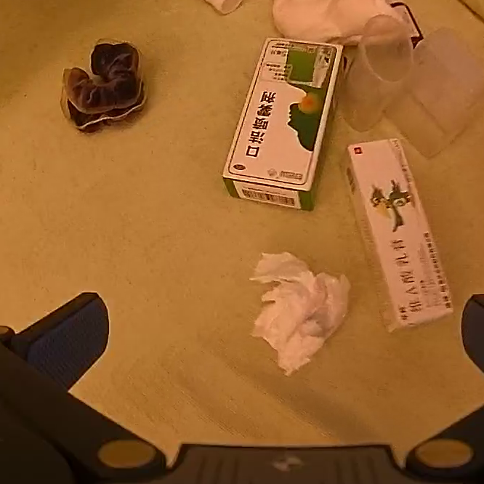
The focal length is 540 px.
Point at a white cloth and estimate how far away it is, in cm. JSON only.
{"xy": [330, 2], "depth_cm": 37.7}
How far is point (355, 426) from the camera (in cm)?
29.9
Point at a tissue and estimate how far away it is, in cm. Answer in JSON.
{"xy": [306, 304], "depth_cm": 30.2}
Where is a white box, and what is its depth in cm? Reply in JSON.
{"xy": [391, 215], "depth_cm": 32.9}
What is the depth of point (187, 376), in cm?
29.8
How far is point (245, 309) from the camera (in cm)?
31.7
